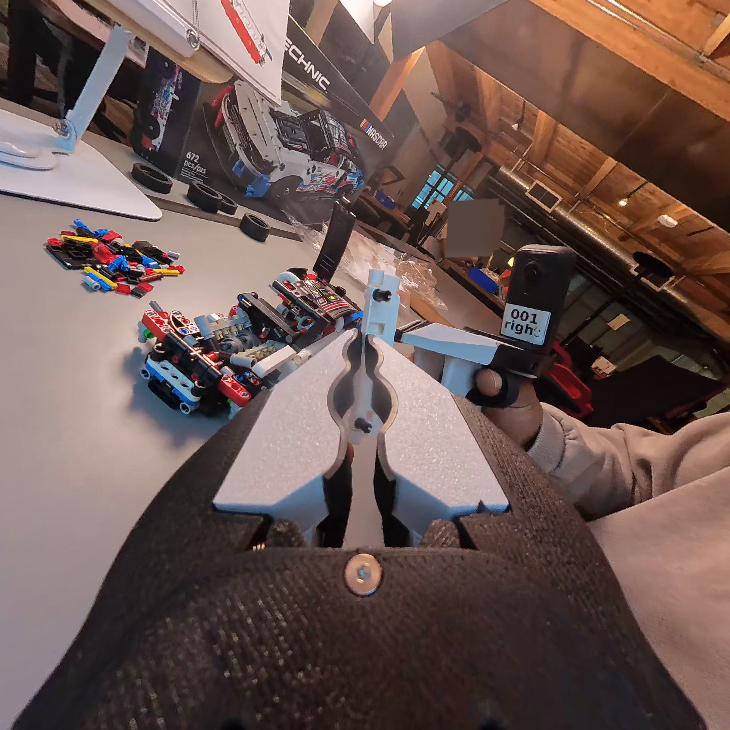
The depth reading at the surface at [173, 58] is 28 centimeters.
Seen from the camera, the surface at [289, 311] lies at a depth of 30 centimeters.
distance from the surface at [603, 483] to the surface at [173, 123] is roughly 69 centimeters
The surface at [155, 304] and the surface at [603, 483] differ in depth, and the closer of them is the surface at [155, 304].
